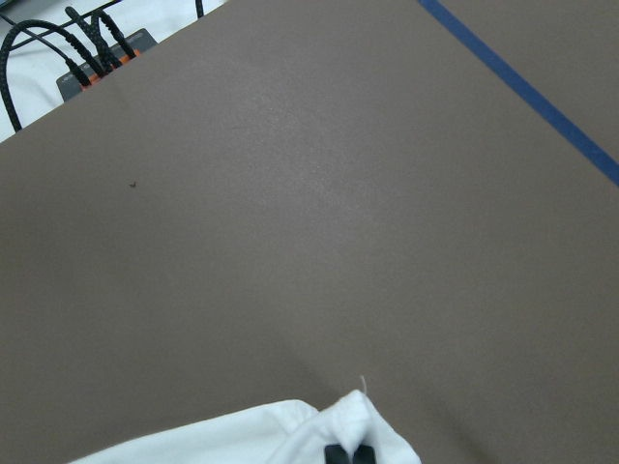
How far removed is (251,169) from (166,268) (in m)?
0.072

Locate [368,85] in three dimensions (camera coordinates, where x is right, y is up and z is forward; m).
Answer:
(0.035, 0.087, 0.268)

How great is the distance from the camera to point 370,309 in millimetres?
224

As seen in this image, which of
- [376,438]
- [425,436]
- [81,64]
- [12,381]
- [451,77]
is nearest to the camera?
[376,438]

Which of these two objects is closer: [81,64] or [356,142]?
[356,142]

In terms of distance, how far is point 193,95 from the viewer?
0.906 feet

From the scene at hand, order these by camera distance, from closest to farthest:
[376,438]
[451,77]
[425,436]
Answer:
[376,438]
[425,436]
[451,77]

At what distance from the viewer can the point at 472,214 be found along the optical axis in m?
0.237

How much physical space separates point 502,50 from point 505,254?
0.420 ft

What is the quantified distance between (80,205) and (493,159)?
0.235m

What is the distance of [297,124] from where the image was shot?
10.37 inches

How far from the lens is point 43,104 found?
16.23 inches

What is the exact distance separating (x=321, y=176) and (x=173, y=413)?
143 mm

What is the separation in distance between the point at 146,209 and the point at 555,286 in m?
0.220

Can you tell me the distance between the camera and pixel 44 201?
26.0 centimetres

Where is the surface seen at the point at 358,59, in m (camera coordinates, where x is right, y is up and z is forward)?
(0.029, 0.105, 0.275)

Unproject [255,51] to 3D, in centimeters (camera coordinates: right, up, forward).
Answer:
(-3.5, 11.3, 28.3)

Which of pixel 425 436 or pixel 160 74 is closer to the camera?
pixel 425 436

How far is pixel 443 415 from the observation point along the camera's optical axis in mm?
206

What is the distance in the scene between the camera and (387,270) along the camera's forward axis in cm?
23.1

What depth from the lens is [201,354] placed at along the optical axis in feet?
0.734

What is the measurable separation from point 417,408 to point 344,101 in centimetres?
17.3

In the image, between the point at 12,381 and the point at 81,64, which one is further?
the point at 81,64
